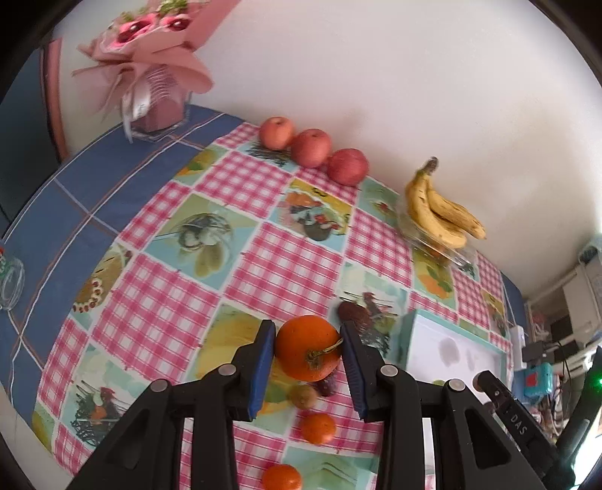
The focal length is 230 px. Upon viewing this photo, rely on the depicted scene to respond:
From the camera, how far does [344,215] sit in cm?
36.3

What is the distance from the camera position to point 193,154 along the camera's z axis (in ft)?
1.099

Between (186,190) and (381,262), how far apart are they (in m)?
0.310

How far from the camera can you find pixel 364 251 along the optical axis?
1.108 feet

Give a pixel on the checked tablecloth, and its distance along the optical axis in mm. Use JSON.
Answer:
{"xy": [158, 302], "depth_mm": 213}

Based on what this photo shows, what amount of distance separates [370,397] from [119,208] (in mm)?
358

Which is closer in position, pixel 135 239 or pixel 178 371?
pixel 178 371

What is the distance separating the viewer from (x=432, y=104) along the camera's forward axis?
307mm

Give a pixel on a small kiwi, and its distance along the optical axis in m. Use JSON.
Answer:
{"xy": [303, 396], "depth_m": 0.197}

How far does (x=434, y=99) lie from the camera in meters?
0.299

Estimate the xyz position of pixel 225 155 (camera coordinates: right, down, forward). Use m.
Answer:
(-0.136, -0.189, 0.350)

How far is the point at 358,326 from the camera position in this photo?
0.820ft

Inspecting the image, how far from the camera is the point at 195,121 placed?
0.388 m

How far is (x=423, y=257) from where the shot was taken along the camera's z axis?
0.387 m

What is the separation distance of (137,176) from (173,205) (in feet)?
0.338

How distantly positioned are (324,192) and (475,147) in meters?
0.336

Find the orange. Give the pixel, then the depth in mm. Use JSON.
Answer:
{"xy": [307, 347], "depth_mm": 103}

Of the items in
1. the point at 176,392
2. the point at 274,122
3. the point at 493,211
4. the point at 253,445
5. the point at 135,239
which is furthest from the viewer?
the point at 493,211

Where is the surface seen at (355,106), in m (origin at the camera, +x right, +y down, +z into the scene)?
(0.098, -0.309, 0.366)
